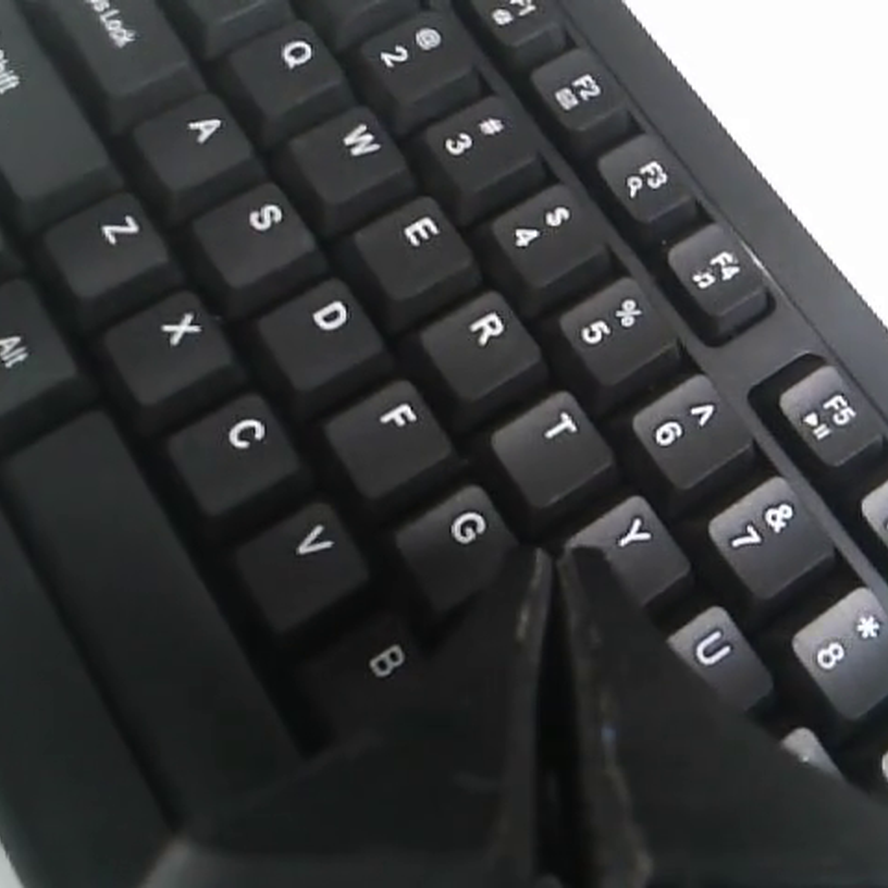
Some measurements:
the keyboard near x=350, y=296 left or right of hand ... Left.
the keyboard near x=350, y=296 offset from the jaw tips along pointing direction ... 3 centimetres.
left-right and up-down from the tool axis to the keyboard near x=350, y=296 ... Left by 3 centimetres, up by 4 centimetres.
